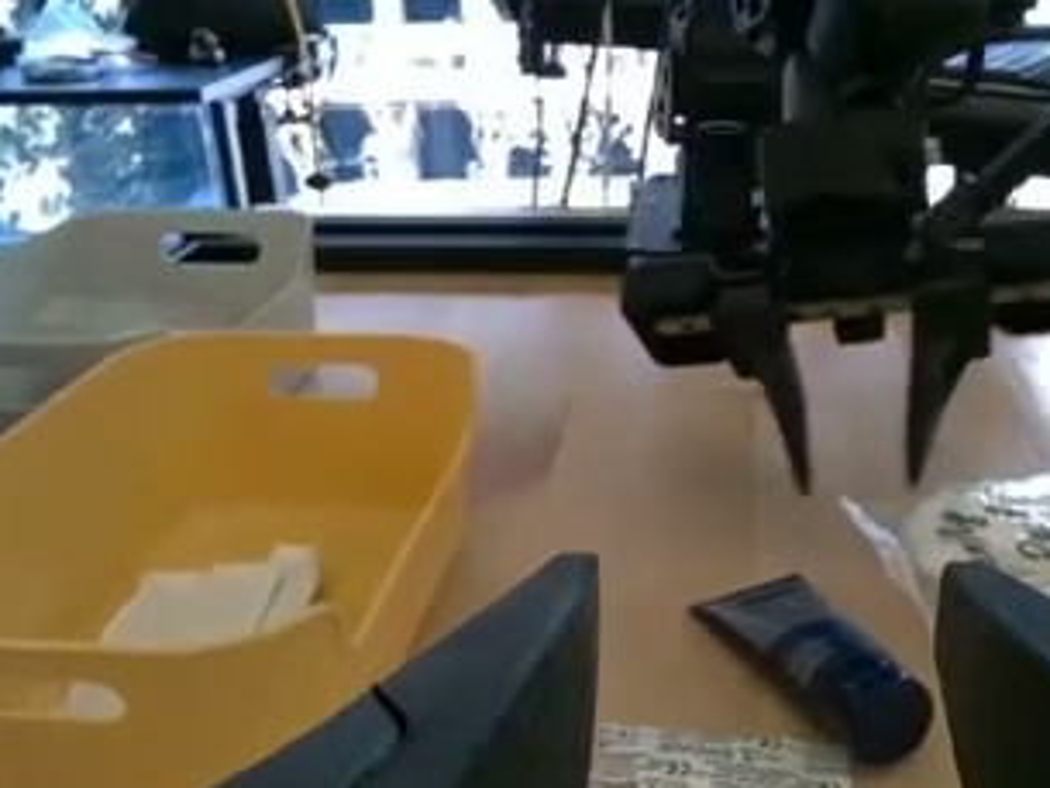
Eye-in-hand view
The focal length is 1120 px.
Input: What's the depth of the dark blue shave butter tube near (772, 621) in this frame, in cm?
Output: 37.9 cm
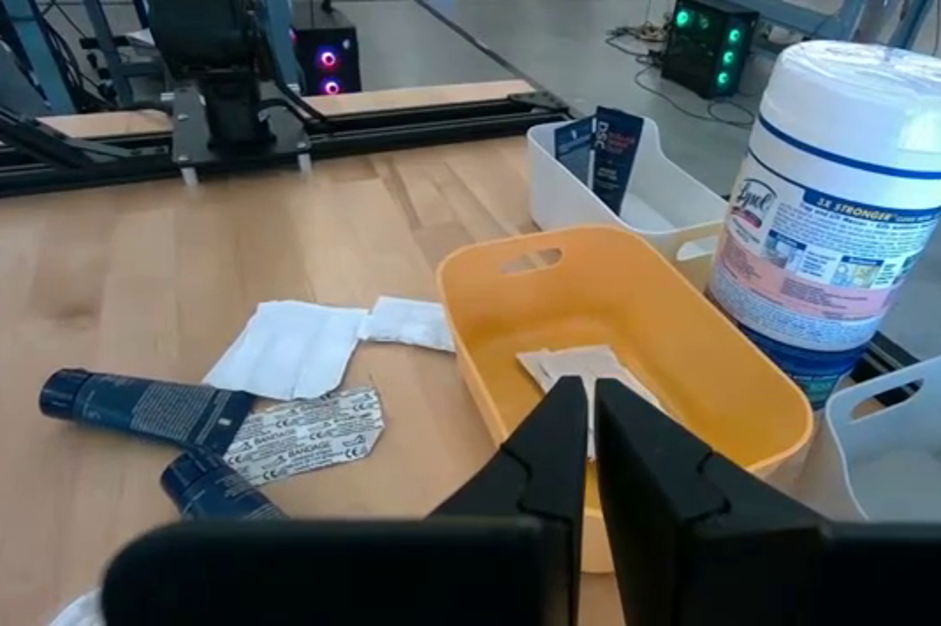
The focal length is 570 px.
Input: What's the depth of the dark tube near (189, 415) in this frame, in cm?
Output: 32.7 cm
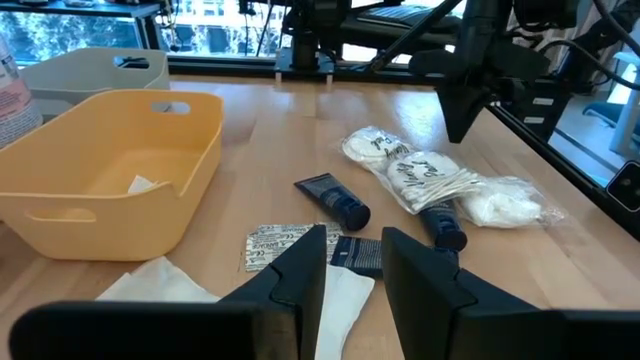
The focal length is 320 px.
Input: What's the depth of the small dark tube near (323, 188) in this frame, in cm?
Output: 34.4 cm
